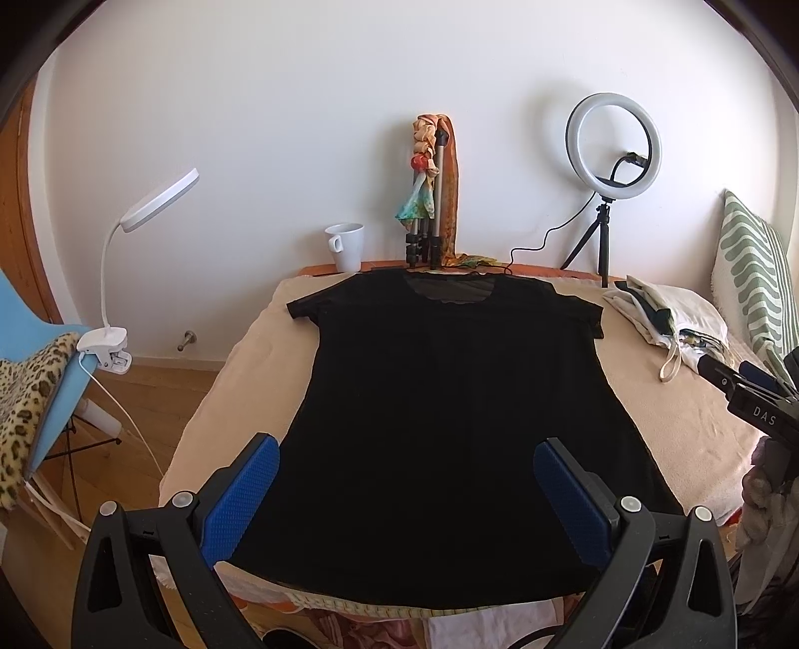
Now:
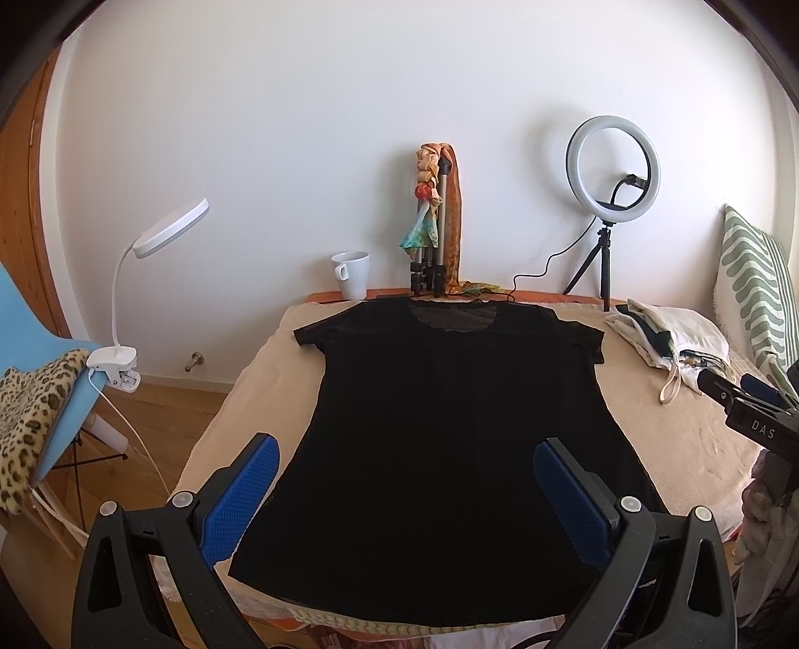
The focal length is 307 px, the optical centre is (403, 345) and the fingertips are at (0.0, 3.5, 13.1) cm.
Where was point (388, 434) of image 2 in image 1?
[385, 408]
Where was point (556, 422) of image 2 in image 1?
[554, 400]
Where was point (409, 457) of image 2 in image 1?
[407, 433]
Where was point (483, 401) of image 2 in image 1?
[482, 374]
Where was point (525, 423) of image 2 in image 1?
[525, 398]
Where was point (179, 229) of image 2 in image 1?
[167, 200]
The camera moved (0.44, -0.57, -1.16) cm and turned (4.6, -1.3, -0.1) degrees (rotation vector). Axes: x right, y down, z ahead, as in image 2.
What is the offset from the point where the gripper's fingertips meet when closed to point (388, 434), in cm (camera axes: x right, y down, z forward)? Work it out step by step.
In image 1: (385, 408)
Lens distortion: small
With the camera's turn undone = (385, 408) rotated by (-4.6, 1.3, 0.1) degrees = (392, 434)
Disparity in x = 392 - 388 = 4 px, too small to triangulate
Estimated depth ~ 32.0 cm
Right of the camera ~ -1.6 cm
Down from the camera ~ 9.6 cm
Offset = (right, down, depth) - fingertips = (-1.6, 9.6, 32.0) - (0.0, 3.5, 13.1) = (-1.6, 6.1, 18.9) cm
Would the fingertips close on that exact spot? no
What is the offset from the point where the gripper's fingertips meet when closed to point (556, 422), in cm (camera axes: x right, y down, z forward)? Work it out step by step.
In image 1: (554, 400)
Lens distortion: too large to triangulate
Estimated depth ~ 31.7 cm
Right of the camera ~ 17.8 cm
Down from the camera ~ 9.0 cm
Offset = (right, down, depth) - fingertips = (17.8, 9.0, 31.7) - (0.0, 3.5, 13.1) = (17.8, 5.5, 18.6) cm
Would the fingertips close on that exact spot? no
